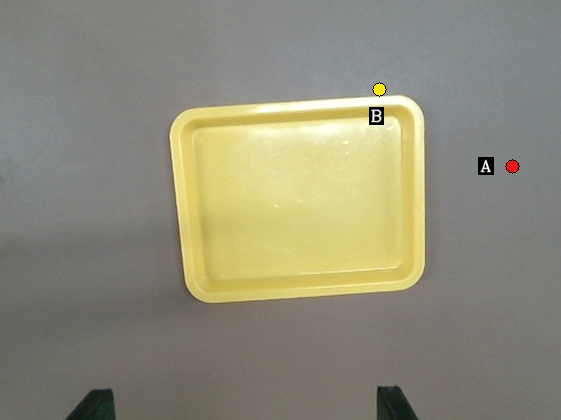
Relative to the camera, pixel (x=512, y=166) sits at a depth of 0.625 meters.
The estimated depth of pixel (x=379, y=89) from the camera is 0.608 meters.
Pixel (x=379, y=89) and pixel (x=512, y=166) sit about 0.216 meters from each other.
